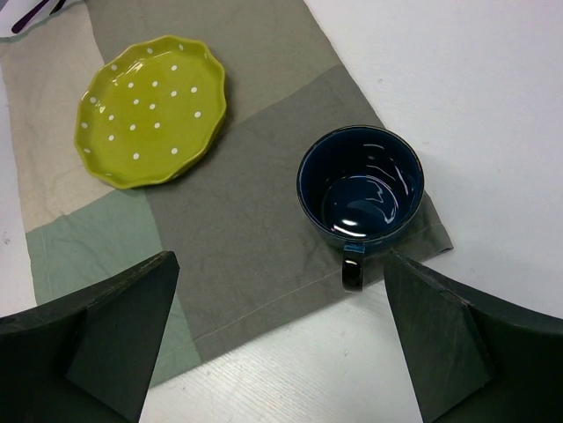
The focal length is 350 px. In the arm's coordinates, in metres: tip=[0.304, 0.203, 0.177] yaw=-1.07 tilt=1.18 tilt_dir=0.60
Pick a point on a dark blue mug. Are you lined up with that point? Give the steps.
Dark blue mug: pixel (361, 176)
Going straight down, the gripper lands at: (324, 291)
Offset right in the picture ~ 0.039 m
Offset up in the picture ~ 0.104 m
Picture right, in the arm's axes = (cos(yaw), sin(yaw)) = (cos(-1.07), sin(-1.07)) = (0.480, -0.877)
Picture up, in the arm's axes = (-sin(yaw), cos(yaw)) = (0.877, 0.480)
Move = offset right * picture right + offset up * picture up = 0.039 * (0.480, -0.877) + 0.104 * (0.877, 0.480) = (0.110, 0.016) m
New position = tip + move = (0.304, 0.203) + (0.110, 0.016) = (0.414, 0.219) m
Length of the move = sqrt(0.110**2 + 0.016**2) = 0.111 m
Lined up (within 0.02 m)? 0.111 >= 0.02, so no
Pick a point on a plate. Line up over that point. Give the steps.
Plate: pixel (153, 106)
Going straight down, the gripper lands at: (324, 291)
Offset right in the picture ~ -0.194 m
Offset up in the picture ~ 0.218 m
Picture right, in the arm's axes = (cos(yaw), sin(yaw)) = (cos(-1.07), sin(-1.07)) = (0.480, -0.877)
Picture up, in the arm's axes = (-sin(yaw), cos(yaw)) = (0.877, 0.480)
Move = offset right * picture right + offset up * picture up = -0.194 * (0.480, -0.877) + 0.218 * (0.877, 0.480) = (0.098, 0.275) m
New position = tip + move = (0.304, 0.203) + (0.098, 0.275) = (0.402, 0.478) m
Length of the move = sqrt(0.098**2 + 0.275**2) = 0.292 m
Already lined up (within 0.02 m)? 0.292 >= 0.02, so no
